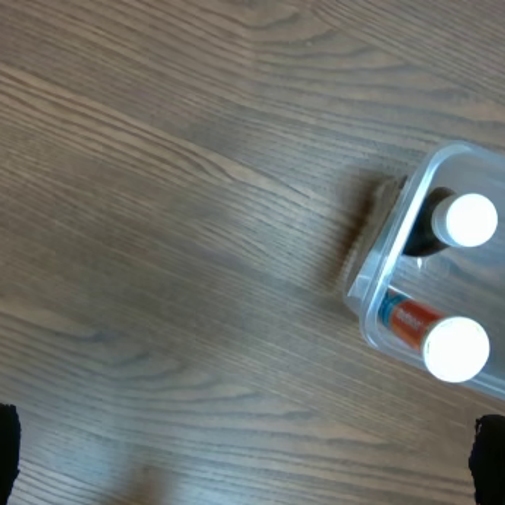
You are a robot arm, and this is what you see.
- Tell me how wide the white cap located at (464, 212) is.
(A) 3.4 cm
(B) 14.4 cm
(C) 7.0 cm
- A
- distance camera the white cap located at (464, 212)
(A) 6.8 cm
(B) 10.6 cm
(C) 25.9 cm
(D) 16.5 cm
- C
